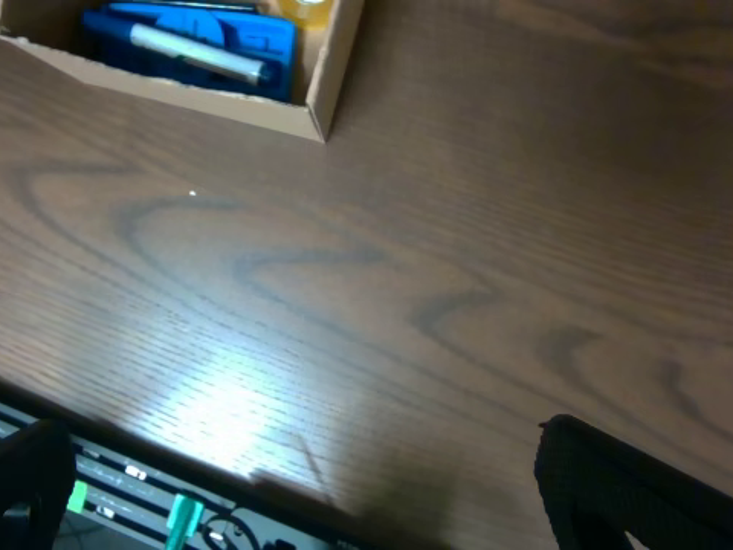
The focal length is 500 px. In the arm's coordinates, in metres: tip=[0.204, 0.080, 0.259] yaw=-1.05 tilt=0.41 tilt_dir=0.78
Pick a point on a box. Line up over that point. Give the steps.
Box: at (37, 23)
Going straight down, the gripper lands at: (341, 307)
Gap right in the image ≈ -0.188 m
Gap up in the image ≈ 0.181 m
Image right, in the arm's axes = (cos(yaw), sin(yaw)) = (cos(-1.05), sin(-1.05)) = (0.498, -0.867)
Image up, in the arm's axes = (-sin(yaw), cos(yaw)) = (0.867, 0.498)
Move = gap right × image right + gap up × image up = -0.188 × (0.498, -0.867) + 0.181 × (0.867, 0.498) = (0.063, 0.253) m
Goal = tip + move = (0.204, 0.080) + (0.063, 0.253) = (0.267, 0.333) m
Length of the move = √(0.063² + 0.253²) = 0.261 m
Lined up already (within 0.02 m)? 0.261 ≥ 0.02, so no
